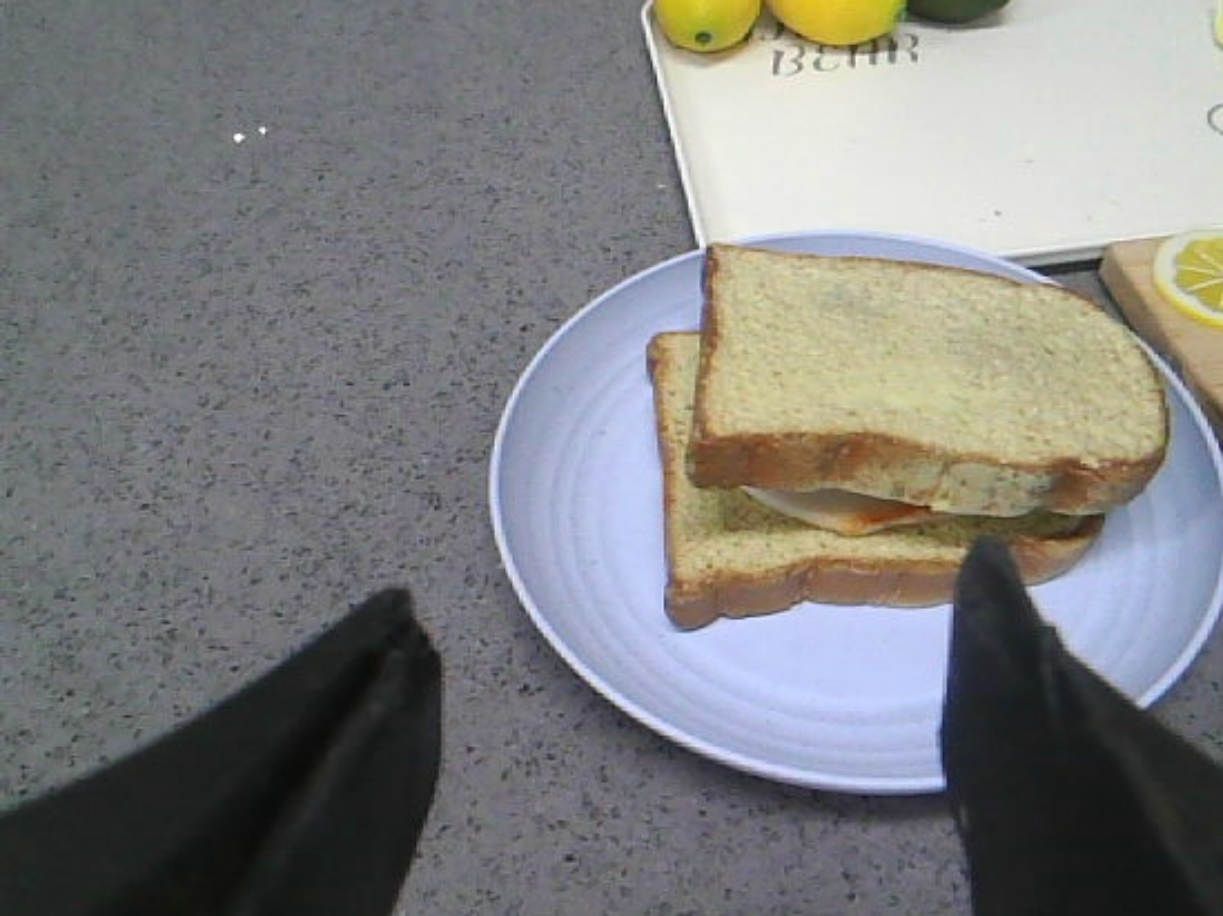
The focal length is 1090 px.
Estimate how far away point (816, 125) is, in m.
0.525
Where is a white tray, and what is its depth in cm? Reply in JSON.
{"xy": [1048, 132], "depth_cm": 51.7}
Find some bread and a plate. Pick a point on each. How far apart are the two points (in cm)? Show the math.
Bread: pixel (923, 384), depth: about 31.9 cm
Plate: pixel (814, 696), depth: about 31.1 cm
Difference across the image: about 9.5 cm
Depth difference = 31.9 - 31.1 = 0.8 cm
Straight-line distance = sqrt(difference across the image^2 + depth difference^2) = sqrt(9.5^2 + 0.8^2) = 9.5 cm
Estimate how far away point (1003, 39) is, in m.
0.581
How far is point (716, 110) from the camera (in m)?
0.538
